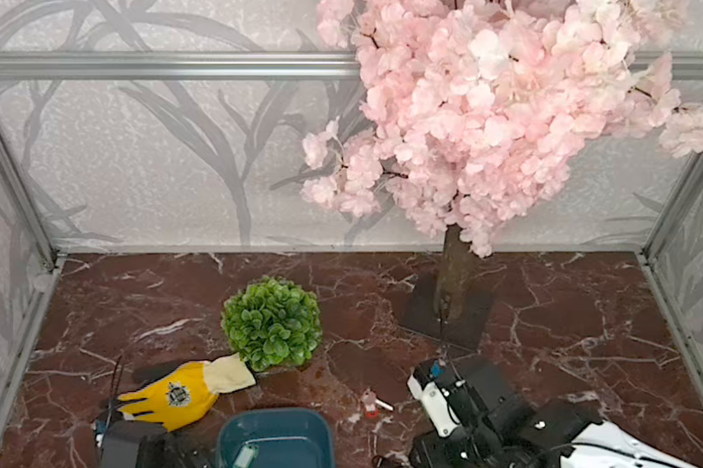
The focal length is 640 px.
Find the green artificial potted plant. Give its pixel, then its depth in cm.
(273, 322), 95.5 cm
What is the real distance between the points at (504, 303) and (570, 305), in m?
0.123
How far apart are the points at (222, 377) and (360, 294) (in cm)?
30.1
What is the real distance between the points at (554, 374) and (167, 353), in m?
0.649
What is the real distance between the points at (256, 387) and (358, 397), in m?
0.167
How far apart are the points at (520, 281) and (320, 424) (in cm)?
50.8
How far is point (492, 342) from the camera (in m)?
1.097
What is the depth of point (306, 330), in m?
0.965
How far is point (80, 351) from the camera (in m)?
1.089
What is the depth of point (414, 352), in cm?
108.3
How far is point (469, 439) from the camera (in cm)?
71.2
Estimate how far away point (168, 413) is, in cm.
98.9
